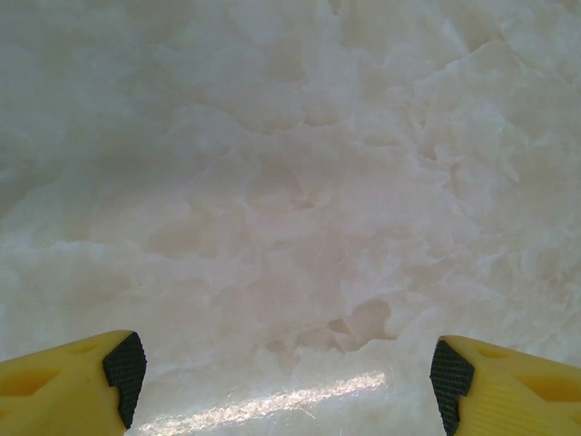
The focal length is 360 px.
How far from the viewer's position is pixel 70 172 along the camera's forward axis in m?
0.157

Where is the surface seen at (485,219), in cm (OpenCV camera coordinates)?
(13.0, -0.1, 23.0)

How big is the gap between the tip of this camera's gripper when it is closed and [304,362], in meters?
0.108

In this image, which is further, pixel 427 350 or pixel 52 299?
pixel 427 350

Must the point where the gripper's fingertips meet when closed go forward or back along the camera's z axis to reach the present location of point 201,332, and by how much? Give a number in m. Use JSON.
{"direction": "forward", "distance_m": 0.082}

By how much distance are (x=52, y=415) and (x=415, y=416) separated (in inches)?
8.39

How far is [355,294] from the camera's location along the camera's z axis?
20.2cm

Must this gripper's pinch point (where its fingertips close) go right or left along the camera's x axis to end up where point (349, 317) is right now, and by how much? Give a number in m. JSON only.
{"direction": "right", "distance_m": 0.036}

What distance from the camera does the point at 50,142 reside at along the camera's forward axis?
0.154 m

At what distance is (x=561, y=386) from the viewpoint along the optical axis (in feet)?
0.229

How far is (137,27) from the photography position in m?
0.164

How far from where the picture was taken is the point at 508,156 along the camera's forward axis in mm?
235

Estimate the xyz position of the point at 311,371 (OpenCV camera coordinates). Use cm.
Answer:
(1.5, 8.2, 19.4)

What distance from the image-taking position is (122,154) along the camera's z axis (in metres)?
0.163

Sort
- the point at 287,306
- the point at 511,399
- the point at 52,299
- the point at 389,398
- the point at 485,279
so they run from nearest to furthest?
the point at 511,399
the point at 52,299
the point at 287,306
the point at 389,398
the point at 485,279

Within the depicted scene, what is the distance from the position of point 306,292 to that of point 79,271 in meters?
0.110

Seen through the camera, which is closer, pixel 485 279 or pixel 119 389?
pixel 119 389

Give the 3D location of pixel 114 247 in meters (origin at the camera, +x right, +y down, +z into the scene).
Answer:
(-0.078, 0.012, 0.163)

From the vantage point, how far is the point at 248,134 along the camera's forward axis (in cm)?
18.1

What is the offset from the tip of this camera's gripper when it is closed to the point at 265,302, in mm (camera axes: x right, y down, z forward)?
(-11, 8, 92)

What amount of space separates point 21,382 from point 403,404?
20.3 centimetres

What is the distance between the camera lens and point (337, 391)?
199 mm

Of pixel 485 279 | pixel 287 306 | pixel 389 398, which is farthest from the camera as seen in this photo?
pixel 485 279

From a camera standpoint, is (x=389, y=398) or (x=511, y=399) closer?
(x=511, y=399)

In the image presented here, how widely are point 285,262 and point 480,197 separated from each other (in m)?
0.137

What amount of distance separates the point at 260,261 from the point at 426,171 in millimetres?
115
